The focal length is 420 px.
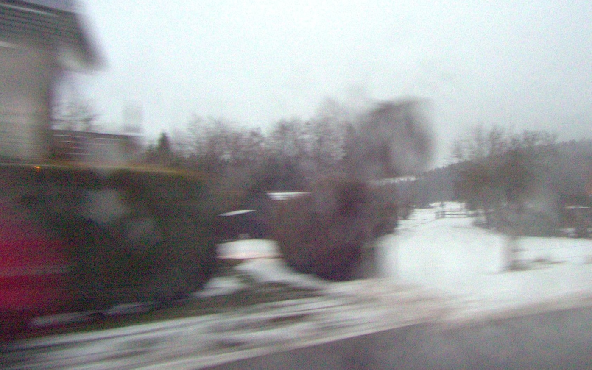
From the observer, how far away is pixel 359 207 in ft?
26.0

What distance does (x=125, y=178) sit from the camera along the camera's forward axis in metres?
5.78

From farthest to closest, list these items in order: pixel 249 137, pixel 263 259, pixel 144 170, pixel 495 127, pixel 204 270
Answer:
pixel 495 127
pixel 249 137
pixel 263 259
pixel 204 270
pixel 144 170

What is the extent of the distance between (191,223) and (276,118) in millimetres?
58248

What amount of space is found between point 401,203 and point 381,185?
48292mm

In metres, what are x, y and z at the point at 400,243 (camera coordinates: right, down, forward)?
(5.82, 3.10, 22.61)

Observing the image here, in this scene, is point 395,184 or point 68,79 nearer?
point 68,79

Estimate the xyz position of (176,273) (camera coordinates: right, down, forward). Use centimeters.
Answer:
(-180, 129, 648)

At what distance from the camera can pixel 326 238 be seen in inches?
326

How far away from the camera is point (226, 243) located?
31.3 ft

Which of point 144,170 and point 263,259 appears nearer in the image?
point 144,170

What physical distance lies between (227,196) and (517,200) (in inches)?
1325

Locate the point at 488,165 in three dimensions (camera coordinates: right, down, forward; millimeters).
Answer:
(18206, -1760, 38115)

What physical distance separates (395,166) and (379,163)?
31 centimetres

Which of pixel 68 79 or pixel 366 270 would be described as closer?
pixel 68 79

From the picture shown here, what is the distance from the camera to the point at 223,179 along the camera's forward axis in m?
8.91

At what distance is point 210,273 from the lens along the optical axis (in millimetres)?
8478

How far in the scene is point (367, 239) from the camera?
7957 millimetres

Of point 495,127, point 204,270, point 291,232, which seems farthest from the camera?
point 495,127

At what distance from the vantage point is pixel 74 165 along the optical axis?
5.43 metres

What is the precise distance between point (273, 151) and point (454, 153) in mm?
17735

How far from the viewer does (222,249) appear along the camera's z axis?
9263 millimetres

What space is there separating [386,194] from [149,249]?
390cm
